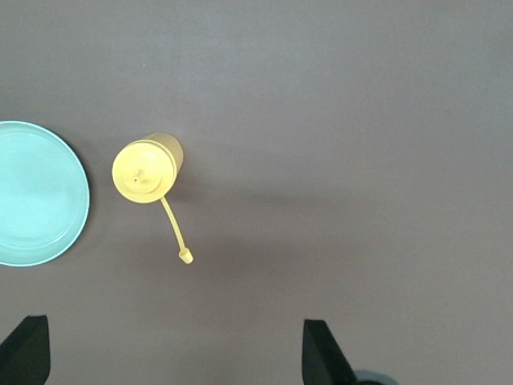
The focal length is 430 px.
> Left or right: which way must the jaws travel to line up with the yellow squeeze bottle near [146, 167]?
left
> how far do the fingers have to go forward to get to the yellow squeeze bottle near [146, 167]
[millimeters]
263 millimeters
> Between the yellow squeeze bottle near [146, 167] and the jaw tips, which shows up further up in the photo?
the yellow squeeze bottle near [146, 167]
